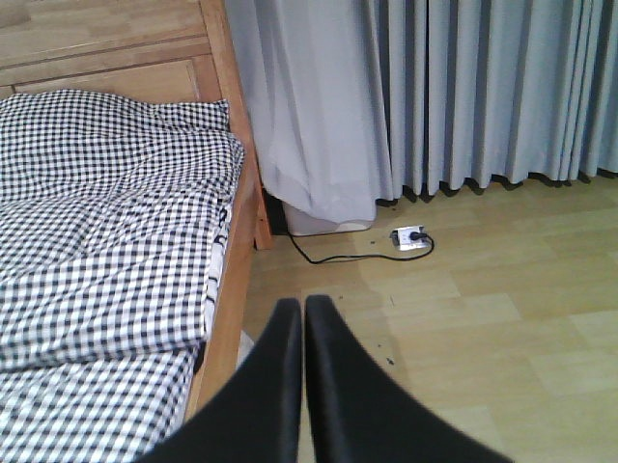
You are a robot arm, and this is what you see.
camera to point [594, 114] distance pls
Measure in meters. A rough figure will do.
1.8
Estimate how far from the lens point [44, 156] is. Measure in meters. A rough figure will do.
1.3
What is the distance between the camera and point [458, 82], in meters? A rough figure will do.
1.7
Is the distance from the camera to point [33, 216] greater than the distance to point [153, 17]? Write 1 for yes and 0 for no.
0
